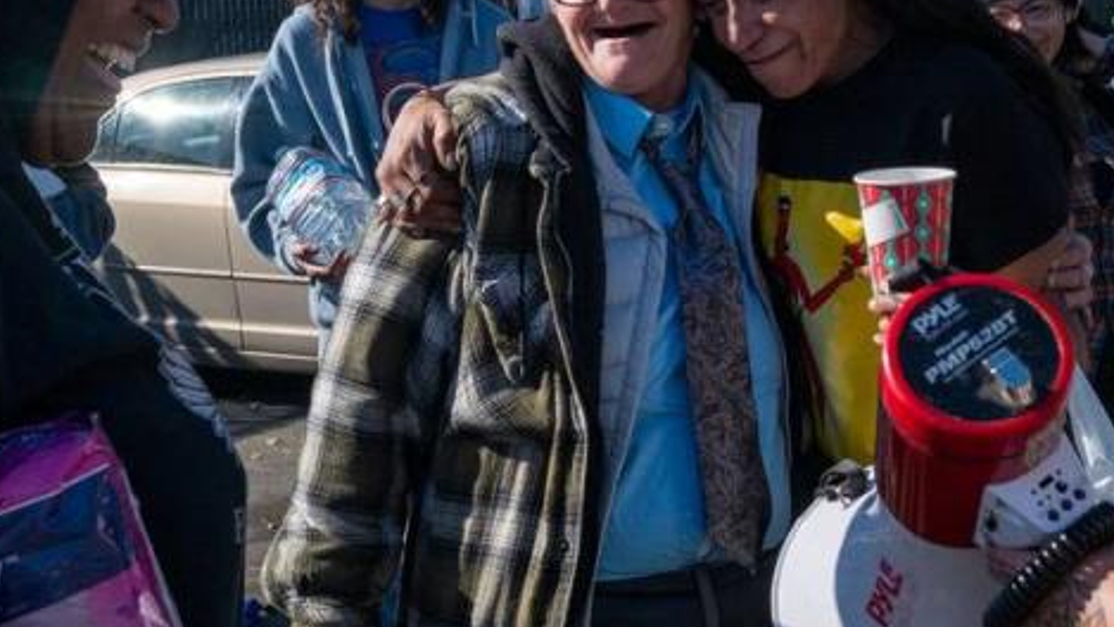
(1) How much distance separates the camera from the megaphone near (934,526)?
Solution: 4.5 feet
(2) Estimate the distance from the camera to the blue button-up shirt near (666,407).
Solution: 5.6 feet
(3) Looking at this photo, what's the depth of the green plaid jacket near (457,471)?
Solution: 5.6 feet
